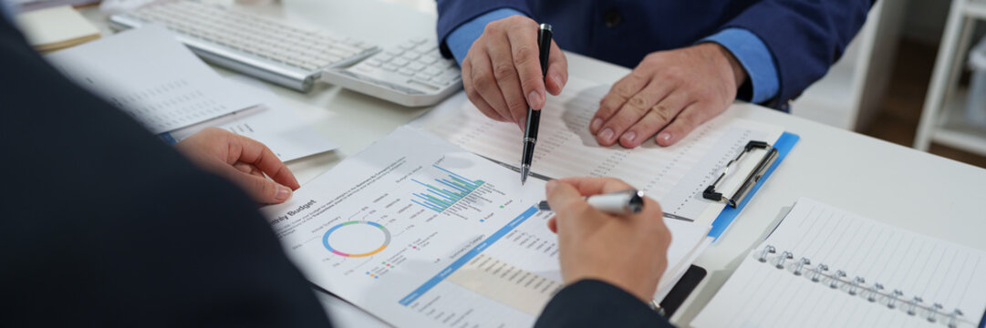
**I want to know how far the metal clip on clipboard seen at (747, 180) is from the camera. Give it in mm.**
824

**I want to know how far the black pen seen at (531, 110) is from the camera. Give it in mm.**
866

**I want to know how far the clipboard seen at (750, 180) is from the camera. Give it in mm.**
824

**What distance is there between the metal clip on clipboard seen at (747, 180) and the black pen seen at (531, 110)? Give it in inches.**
7.2

